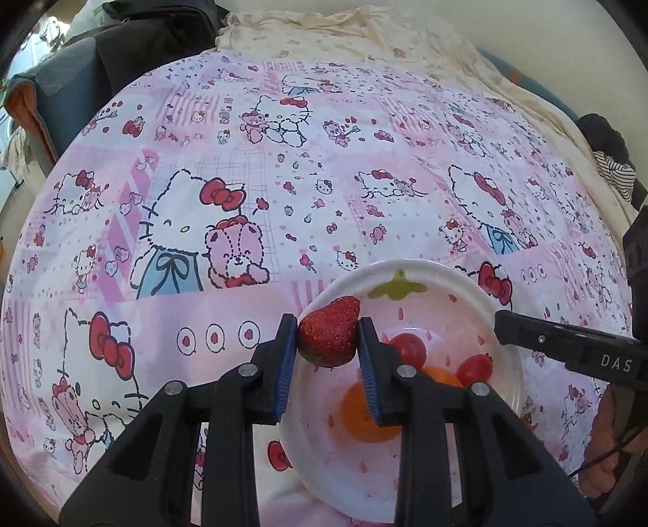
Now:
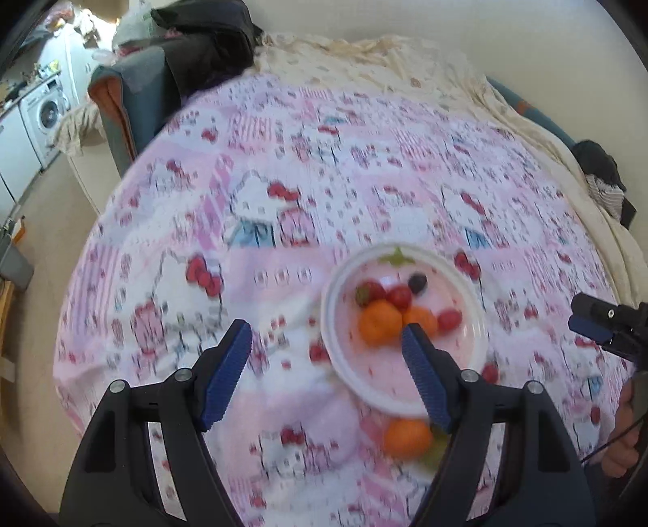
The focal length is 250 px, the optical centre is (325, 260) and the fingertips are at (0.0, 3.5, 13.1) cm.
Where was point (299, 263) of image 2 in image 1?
[240, 313]
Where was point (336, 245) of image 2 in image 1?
[299, 273]
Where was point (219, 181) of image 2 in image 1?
[134, 190]
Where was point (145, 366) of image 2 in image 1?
[79, 456]
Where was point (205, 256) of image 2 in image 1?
[108, 313]
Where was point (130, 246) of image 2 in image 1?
[38, 300]
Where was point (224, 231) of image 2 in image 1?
[133, 269]
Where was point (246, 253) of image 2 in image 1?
[159, 303]
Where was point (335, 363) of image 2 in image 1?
[300, 474]
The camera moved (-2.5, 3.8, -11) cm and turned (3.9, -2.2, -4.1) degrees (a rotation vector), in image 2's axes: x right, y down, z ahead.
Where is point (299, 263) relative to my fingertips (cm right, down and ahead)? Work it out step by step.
Match in image 1: (240, 313)
Lens distortion: small
Without the rotation = (240, 313) rotated by (-3.9, 2.2, 4.1) degrees = (245, 324)
Disparity in y = 324 - 263 = 61 px
Pixels from centre = 324 - 260 = 64 px
Depth = (focal length * move down - pixels from centre * move ahead) / disparity = (250 * 3.8 - 64 * (-11)) / 61 = (950 - (-704)) / 61 = 1654 / 61 = 27.1 cm
Right of the camera = (x - centre x) * depth / focal length = (299 - 325) * 27.1 / 250 = -2.8 cm
Down from the camera = (y - centre y) * depth / focal length = (263 - 260) * 27.1 / 250 = 0.3 cm
Offset = (right, down, depth) - fingertips = (-2.8, 0.3, 27.1) - (0.0, 3.5, 13.1) = (-2.8, -3.2, 14.0) cm
Between the fingers? no
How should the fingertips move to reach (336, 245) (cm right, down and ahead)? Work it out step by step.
Match in image 1: (299, 273)
Lens distortion: small
Without the rotation = (299, 273) rotated by (-3.9, 2.2, 4.1) degrees = (307, 289)
Disparity in y = 289 - 245 = 44 px
Pixels from centre = 289 - 260 = 29 px
Depth = (focal length * move down - pixels from centre * move ahead) / disparity = (250 * 3.8 - 29 * (-11)) / 44 = (950 - (-319)) / 44 = 1269 / 44 = 28.8 cm
Right of the camera = (x - centre x) * depth / focal length = (336 - 325) * 28.8 / 250 = 1.3 cm
Down from the camera = (y - centre y) * depth / focal length = (245 - 260) * 28.8 / 250 = -1.7 cm
Offset = (right, down, depth) - fingertips = (1.3, -1.7, 28.8) - (0.0, 3.5, 13.1) = (1.3, -5.2, 15.7) cm
Between the fingers? no
